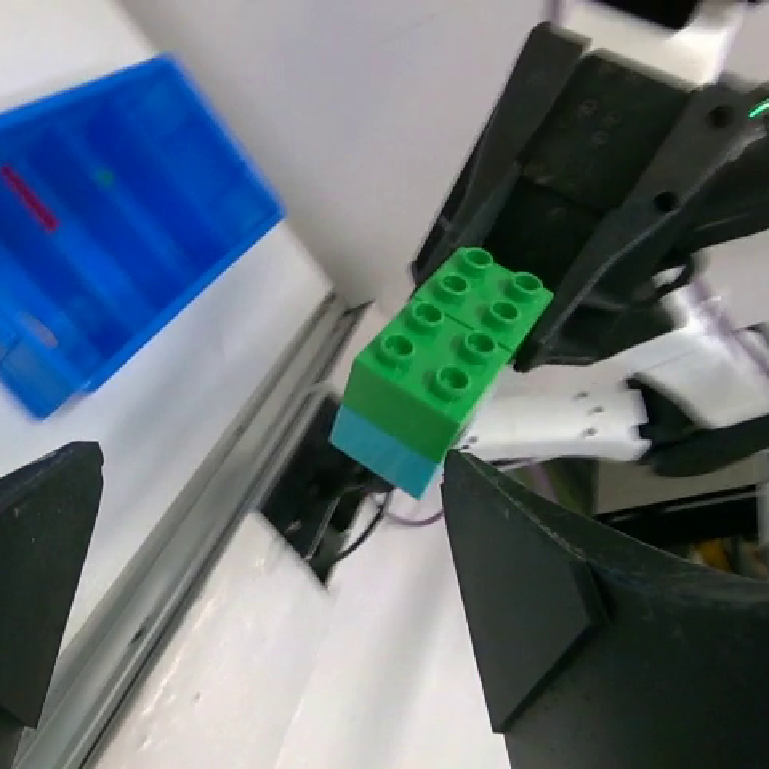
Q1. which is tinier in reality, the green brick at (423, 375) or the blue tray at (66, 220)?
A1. The green brick.

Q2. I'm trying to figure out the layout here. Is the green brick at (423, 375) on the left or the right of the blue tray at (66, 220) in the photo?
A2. Right.

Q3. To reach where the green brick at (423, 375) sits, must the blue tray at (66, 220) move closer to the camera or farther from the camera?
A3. Closer.

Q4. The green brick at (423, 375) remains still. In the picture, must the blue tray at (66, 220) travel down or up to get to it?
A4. Down.

